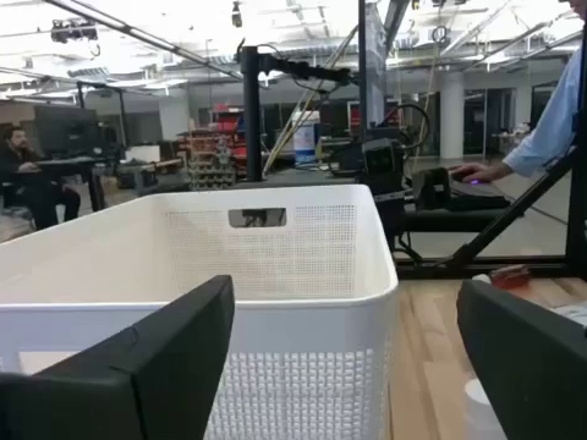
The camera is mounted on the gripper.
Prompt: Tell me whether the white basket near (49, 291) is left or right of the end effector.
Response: left

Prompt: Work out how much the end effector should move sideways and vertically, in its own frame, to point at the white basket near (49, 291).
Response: left by 0.235 meters, then down by 0.115 meters

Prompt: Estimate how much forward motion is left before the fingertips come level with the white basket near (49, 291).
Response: 0.201 meters

